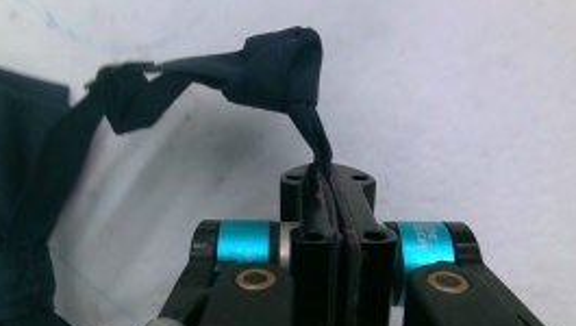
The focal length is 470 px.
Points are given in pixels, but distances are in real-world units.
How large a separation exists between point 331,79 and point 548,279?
8.0 centimetres

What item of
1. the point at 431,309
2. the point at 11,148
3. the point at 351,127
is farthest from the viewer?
the point at 351,127

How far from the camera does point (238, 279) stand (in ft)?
0.239

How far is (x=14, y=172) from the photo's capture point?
11.4cm

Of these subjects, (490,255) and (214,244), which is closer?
(214,244)

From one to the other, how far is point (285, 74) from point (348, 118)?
0.046 metres

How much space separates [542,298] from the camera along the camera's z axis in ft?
0.403

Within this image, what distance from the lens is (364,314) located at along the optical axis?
82 millimetres

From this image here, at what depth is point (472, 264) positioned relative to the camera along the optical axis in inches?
3.26

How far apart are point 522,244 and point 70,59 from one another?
0.467 feet

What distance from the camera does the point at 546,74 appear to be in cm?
13.5

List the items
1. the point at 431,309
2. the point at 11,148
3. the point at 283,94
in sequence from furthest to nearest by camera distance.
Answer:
the point at 11,148, the point at 283,94, the point at 431,309

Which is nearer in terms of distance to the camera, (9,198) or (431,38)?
(9,198)

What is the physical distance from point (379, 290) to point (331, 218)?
0.016 m

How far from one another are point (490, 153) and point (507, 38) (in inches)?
1.36

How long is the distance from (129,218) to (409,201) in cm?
8.0

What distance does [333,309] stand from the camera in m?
0.083

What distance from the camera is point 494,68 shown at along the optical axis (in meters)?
0.136

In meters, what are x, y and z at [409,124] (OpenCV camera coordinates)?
(0.034, -0.011, 0.135)

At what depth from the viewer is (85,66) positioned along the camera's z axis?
146mm

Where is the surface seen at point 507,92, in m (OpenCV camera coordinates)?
(0.062, -0.020, 0.134)

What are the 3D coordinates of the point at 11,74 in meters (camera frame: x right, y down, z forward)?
(-0.085, -0.027, 0.145)
